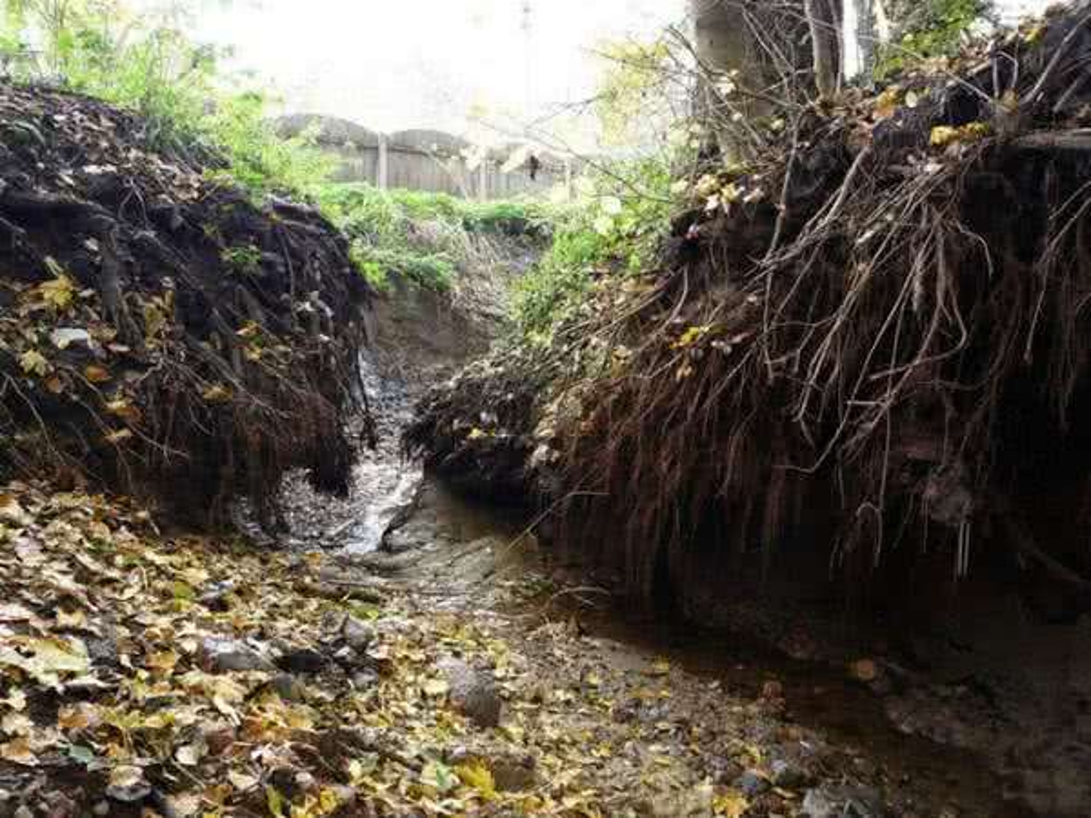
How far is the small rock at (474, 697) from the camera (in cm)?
344.5
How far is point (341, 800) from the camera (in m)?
2.246
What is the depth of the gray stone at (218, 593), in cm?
352.3
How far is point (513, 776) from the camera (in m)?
2.906
